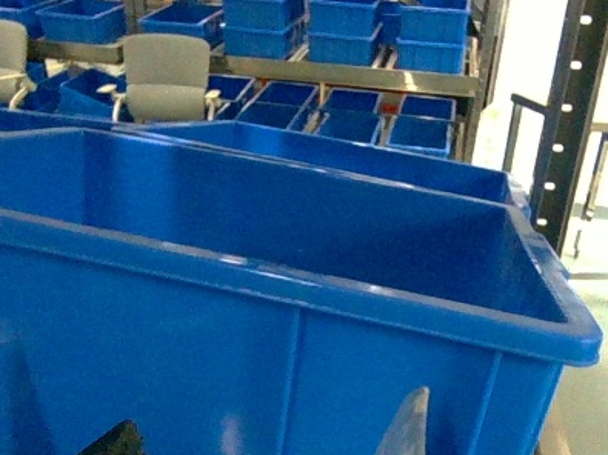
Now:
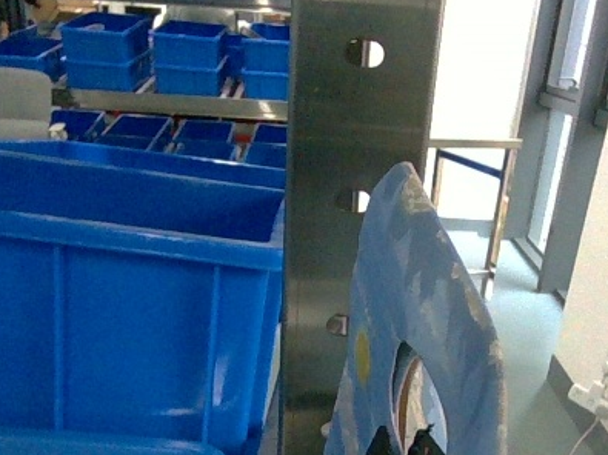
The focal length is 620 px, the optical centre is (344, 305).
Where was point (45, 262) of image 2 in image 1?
[281, 323]
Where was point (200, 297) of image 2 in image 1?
[464, 382]
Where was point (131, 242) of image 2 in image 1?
[390, 311]
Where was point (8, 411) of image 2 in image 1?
out of view
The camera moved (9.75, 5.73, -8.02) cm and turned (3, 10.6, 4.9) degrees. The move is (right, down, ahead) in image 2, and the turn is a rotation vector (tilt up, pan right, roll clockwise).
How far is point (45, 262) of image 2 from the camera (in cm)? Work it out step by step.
Match in image 1: (281, 323)
Lens distortion: small
Without the rotation = (281, 323) rotated by (-3, -10.6, -4.9) degrees = (165, 367)
Shift in x = 165 − 45 = 120 px
Pixels from centre = 165 − 344 = -179 px
Depth = (focal length × move right − pixels from centre × move ahead) ÷ shift = (620 × 9.75 − (-179) × (-8.02)) ÷ 120 = (6045 − 1435.58) ÷ 120 = 4609.42 ÷ 120 = 38.4 cm
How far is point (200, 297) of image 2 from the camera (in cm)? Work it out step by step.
Match in image 1: (464, 382)
Lens distortion: small
Without the rotation = (464, 382) rotated by (-3, -10.6, -4.9) degrees = (356, 408)
Shift in x = 356 − 200 = 156 px
Pixels from centre = 356 − 344 = 12 px
Depth = (focal length × move right − pixels from centre × move ahead) ÷ shift = (620 × 9.75 − 12 × (-8.02)) ÷ 156 = (6045 − (-96.24)) ÷ 156 = 6141.24 ÷ 156 = 39.4 cm
